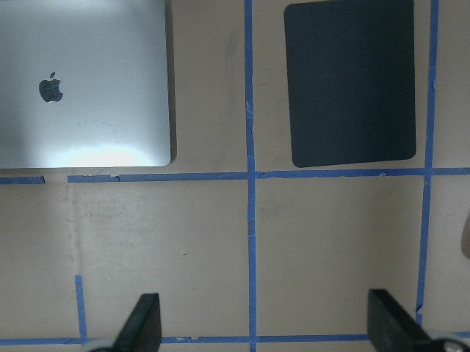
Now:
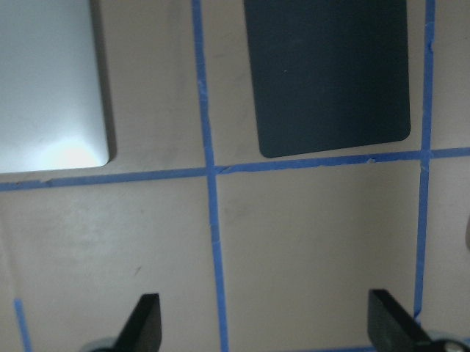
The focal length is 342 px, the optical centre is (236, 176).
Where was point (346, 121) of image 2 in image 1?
[363, 140]
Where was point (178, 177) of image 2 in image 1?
[223, 179]
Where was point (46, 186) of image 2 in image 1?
[115, 180]
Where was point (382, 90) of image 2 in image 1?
[394, 117]
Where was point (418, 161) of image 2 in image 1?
[422, 177]
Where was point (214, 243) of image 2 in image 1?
[249, 236]
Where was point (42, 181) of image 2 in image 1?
[112, 176]
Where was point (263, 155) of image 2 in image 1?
[294, 164]
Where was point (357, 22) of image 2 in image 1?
[375, 63]
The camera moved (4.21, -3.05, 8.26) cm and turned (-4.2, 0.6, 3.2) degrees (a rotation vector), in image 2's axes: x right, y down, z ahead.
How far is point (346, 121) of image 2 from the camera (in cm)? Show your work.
Same point in image 1: (363, 140)
Lens distortion: small
With the camera's turn undone = (363, 140) rotated by (4.2, -0.6, -3.2) degrees = (357, 108)
Parallax in y = 108 − 121 = -13 px
Pixels from centre = 108 − 176 = -68 px
Depth = (focal length × move down − pixels from centre × move ahead) / parallax = (342 × (-3.05) − (-68) × 8.26) / (-13) = (-1043.1 − (-561.68)) / (-13) = -481.42 / (-13) = 37.0 cm
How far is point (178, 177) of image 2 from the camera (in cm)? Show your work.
Same point in image 1: (223, 179)
Lens distortion: small
With the camera's turn undone = (223, 179) rotated by (4.2, -0.6, -3.2) degrees = (219, 155)
Parallax in x = 219 − 178 = 41 px
Pixels from centre = 219 − 236 = -17 px
Depth = (focal length × move right − pixels from centre × move ahead) / parallax = (342 × 4.21 − (-17) × 8.26) / 41 = (1439.82 − (-140.42)) / 41 = 1580.24 / 41 = 38.5 cm
